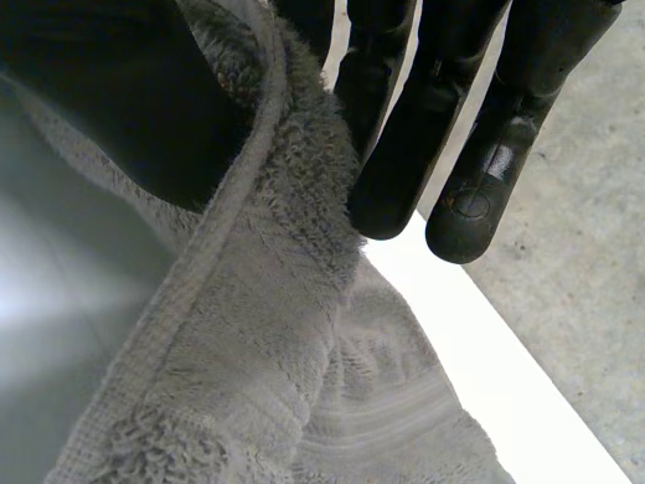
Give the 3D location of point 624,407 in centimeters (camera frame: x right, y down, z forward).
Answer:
(36.5, 20.1, 59.2)

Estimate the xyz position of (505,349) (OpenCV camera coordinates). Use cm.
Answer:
(21.8, 12.8, 58.6)

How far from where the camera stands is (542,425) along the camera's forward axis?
0.51 metres

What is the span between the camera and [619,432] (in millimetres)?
598

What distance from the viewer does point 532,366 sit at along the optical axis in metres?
0.61

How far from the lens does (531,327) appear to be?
63.6cm

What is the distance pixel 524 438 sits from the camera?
18.00 inches

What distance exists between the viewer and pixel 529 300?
2.085 ft

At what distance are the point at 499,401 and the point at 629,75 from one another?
39.7cm

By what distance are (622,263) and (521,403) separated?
8.49 inches

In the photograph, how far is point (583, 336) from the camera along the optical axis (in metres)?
0.61

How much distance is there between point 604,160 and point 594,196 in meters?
0.04

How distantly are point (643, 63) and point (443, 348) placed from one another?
1.303ft

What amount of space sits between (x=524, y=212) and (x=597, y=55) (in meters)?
0.20

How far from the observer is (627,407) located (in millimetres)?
592

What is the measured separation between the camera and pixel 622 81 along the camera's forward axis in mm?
566

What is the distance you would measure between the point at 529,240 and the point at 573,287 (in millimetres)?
78

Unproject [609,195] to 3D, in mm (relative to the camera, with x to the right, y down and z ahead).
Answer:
(338, -55, 582)
